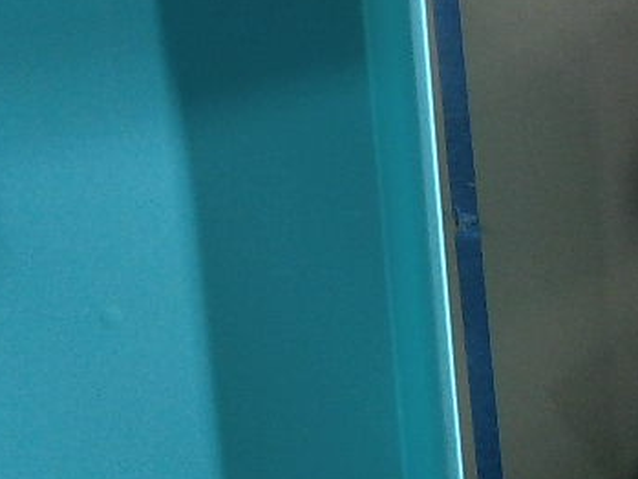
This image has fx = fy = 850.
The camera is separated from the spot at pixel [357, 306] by thirty-three centimetres.
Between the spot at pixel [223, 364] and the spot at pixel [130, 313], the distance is four centimetres.
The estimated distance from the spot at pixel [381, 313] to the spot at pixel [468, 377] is four centimetres.
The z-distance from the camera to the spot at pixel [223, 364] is thirty-four centimetres.
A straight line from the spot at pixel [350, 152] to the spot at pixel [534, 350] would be eleven centimetres long.
